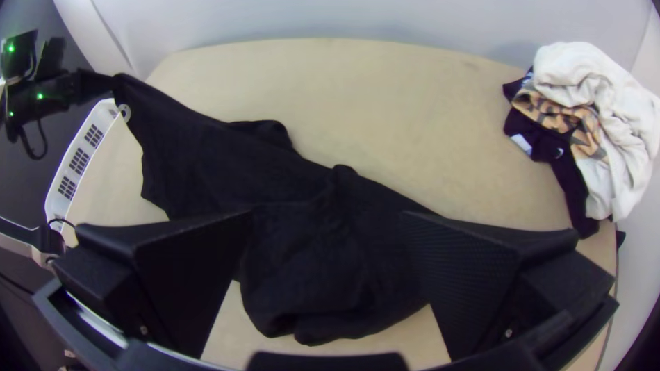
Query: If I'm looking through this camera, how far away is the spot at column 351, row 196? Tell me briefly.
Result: Close to 10.0 inches.
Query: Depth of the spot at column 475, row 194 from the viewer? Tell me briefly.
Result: 10.0 inches from the camera.
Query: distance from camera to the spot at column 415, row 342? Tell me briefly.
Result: 7.8 inches from the camera.
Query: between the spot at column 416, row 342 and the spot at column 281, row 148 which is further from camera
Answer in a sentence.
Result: My answer is the spot at column 281, row 148.
